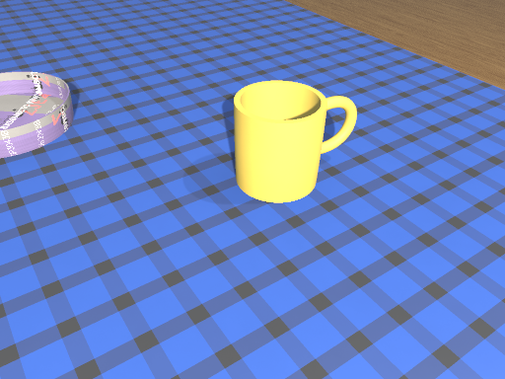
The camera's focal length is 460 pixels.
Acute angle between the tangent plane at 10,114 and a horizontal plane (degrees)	0 degrees
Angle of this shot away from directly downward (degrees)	52 degrees
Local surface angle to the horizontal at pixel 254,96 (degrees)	90 degrees
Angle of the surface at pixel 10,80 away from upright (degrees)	2 degrees
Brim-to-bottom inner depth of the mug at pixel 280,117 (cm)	6.7 centimetres
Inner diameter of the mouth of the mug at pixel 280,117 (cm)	6.3 centimetres
